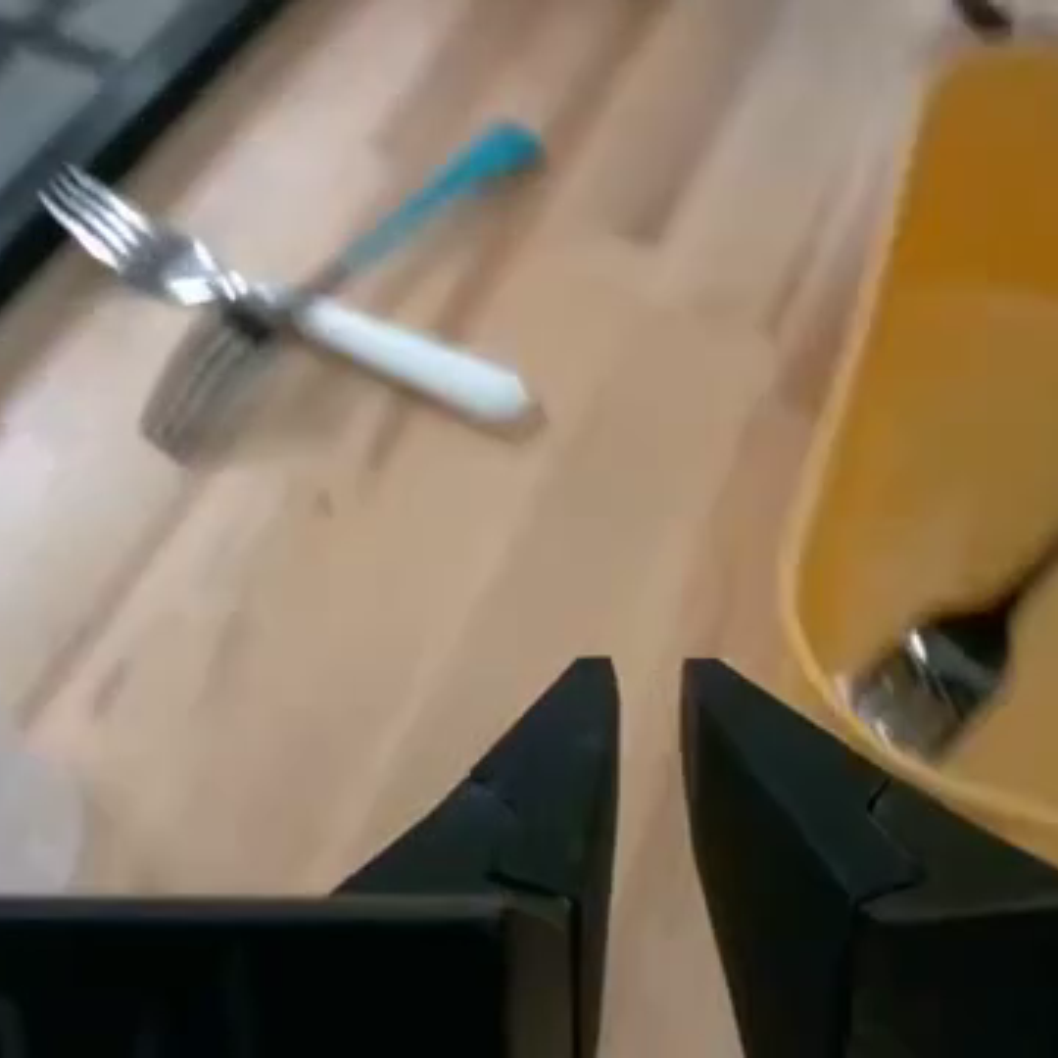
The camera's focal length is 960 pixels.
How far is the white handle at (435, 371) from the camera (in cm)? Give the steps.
Physical span ≈ 8.0 cm
Edge pixels: (301, 315), (532, 411)
Span in the image = √((532 - 301)² + (411 - 315)²) = 250 px
Depth = focal length × physical span / span in the image = 960 × 8.0 / 250 = 30.7 cm
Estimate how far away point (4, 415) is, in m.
0.283
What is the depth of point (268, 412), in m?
0.284
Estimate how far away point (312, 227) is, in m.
0.321
